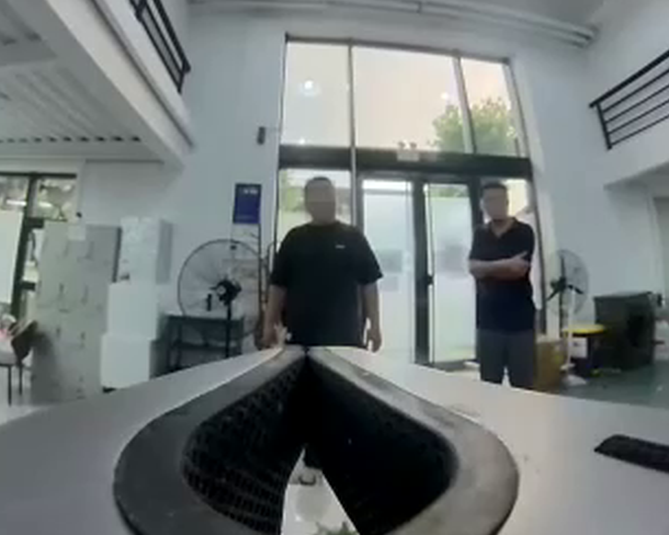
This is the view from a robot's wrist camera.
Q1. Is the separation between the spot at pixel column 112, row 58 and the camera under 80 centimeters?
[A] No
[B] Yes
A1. [A] No

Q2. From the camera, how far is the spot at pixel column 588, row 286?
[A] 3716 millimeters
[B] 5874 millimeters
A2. [A] 3716 millimeters

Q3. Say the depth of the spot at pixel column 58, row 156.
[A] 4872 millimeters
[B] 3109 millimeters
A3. [B] 3109 millimeters

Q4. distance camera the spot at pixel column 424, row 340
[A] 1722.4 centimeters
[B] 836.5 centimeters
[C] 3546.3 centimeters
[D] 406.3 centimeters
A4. [D] 406.3 centimeters

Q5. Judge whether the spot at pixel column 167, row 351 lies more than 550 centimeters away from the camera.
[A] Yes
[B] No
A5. [B] No

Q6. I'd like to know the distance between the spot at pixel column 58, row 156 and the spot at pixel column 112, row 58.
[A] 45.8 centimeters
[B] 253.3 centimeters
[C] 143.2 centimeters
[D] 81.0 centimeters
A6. [B] 253.3 centimeters

